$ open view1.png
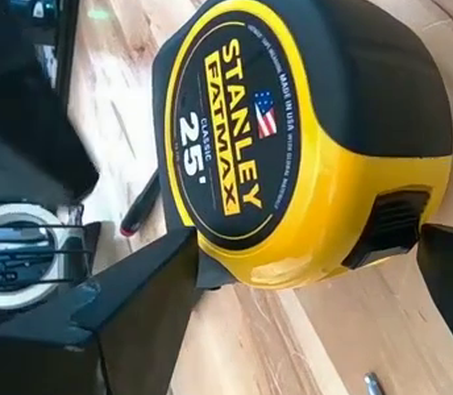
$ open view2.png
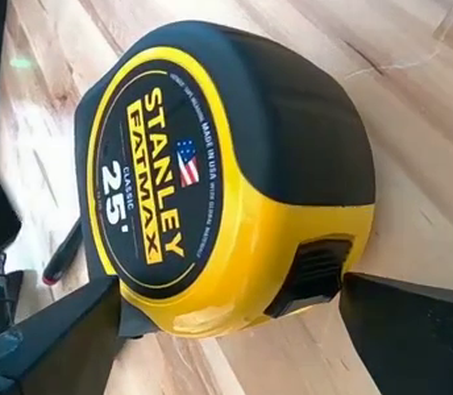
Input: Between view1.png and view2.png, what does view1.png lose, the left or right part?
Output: Right
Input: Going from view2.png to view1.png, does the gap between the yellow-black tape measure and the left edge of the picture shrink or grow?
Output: Grow
